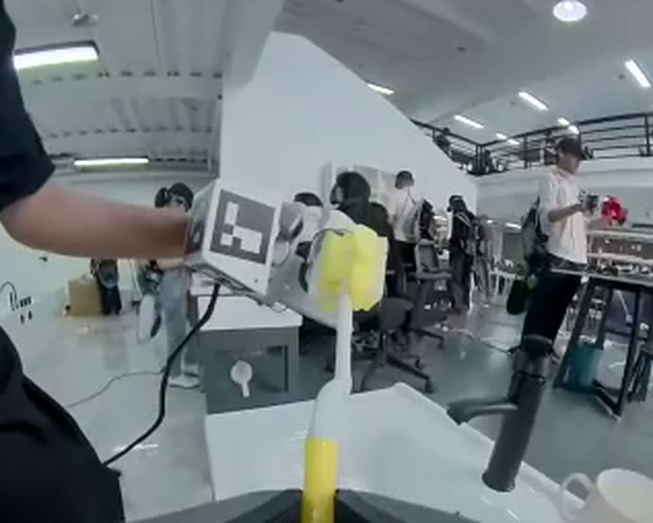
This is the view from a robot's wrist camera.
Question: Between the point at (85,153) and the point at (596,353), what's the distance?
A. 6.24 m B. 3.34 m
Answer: A.

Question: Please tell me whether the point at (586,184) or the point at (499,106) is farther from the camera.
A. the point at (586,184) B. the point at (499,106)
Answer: B.

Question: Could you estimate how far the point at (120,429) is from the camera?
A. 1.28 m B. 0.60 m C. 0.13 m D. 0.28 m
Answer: A.

